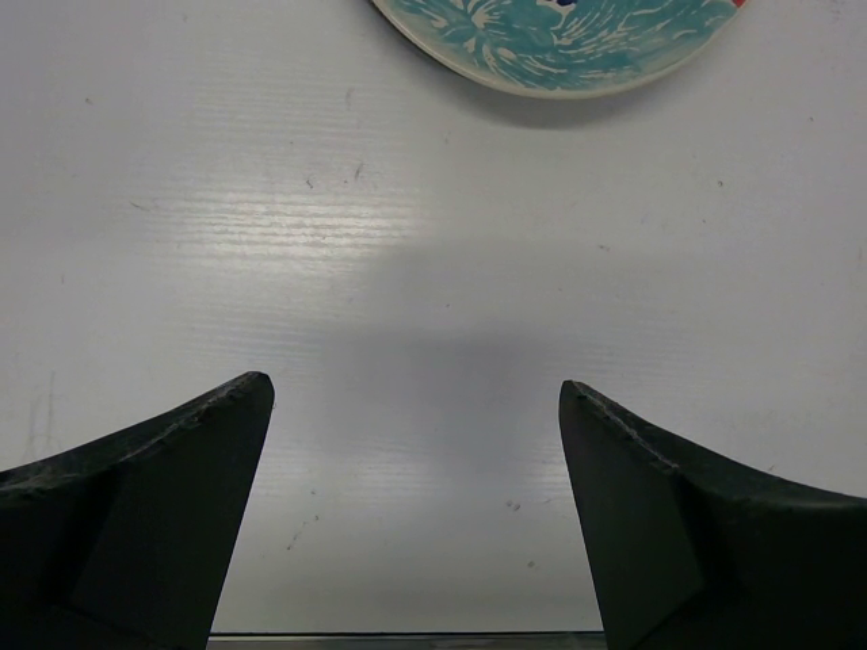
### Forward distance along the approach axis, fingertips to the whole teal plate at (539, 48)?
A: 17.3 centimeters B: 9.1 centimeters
A

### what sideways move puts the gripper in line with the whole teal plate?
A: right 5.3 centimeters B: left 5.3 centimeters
A

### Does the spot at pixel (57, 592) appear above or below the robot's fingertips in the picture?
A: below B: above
A

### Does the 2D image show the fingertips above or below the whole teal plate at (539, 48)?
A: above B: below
B

